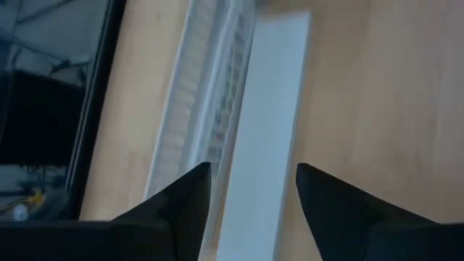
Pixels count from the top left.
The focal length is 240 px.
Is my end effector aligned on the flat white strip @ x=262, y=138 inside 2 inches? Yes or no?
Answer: Yes
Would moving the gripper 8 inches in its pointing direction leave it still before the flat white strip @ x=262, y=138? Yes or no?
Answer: No
